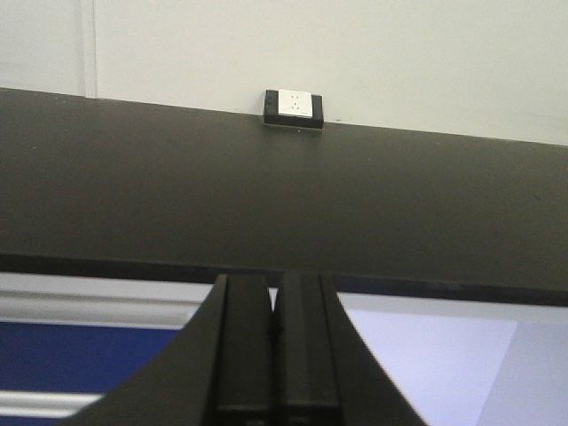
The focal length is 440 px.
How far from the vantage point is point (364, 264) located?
50.9 cm

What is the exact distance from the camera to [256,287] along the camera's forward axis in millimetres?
114

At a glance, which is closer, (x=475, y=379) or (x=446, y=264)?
(x=446, y=264)

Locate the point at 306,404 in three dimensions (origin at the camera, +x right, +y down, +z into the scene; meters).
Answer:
(0.006, 0.035, 0.074)

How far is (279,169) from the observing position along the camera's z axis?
2.531ft

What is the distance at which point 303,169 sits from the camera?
0.793 m

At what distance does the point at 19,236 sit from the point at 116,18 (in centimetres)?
73.5

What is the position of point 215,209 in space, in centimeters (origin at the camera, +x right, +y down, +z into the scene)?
(-7.8, 2.2, 59.4)

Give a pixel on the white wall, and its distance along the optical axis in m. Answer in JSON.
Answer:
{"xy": [373, 43], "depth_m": 1.104}

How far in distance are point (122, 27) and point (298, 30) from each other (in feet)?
1.386

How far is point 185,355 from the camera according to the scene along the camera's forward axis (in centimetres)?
8.4

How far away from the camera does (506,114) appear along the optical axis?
1197 millimetres

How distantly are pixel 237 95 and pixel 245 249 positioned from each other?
704 millimetres

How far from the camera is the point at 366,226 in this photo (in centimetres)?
60.0

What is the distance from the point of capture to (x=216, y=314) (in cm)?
10.1

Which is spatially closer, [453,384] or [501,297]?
[501,297]

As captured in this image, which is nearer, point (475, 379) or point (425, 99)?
point (475, 379)

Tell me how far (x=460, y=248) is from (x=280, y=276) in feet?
0.857
